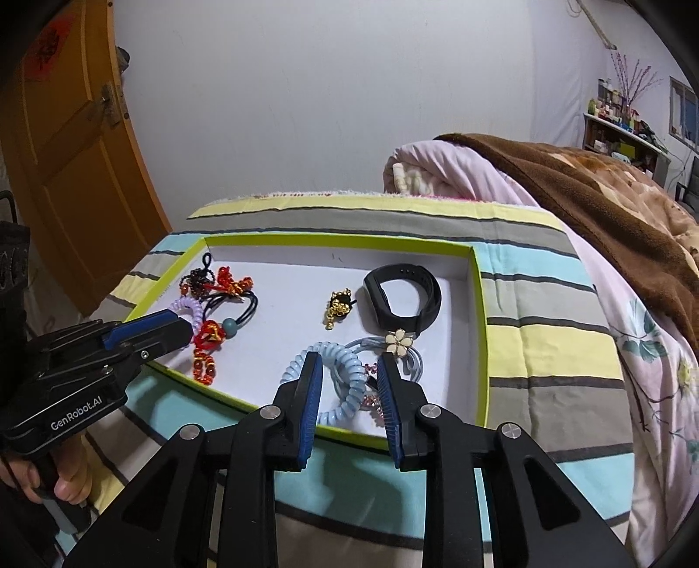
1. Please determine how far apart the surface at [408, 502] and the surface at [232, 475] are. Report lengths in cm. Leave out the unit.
10.1
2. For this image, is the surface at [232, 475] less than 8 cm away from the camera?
Yes.
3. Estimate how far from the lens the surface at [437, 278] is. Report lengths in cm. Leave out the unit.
21.5
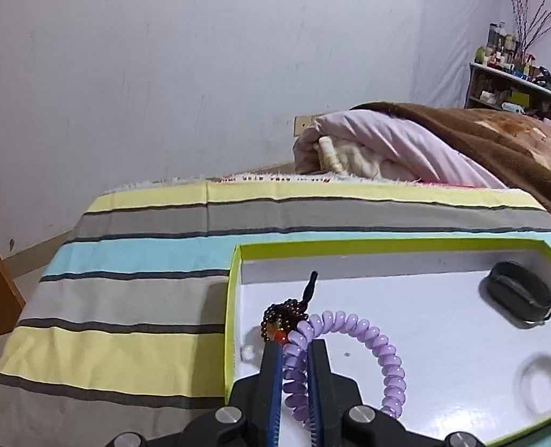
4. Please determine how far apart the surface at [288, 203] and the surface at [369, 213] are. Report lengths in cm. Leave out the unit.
8.0
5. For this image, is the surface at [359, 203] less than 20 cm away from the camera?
No.
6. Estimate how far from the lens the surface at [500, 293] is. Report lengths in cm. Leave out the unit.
20.6
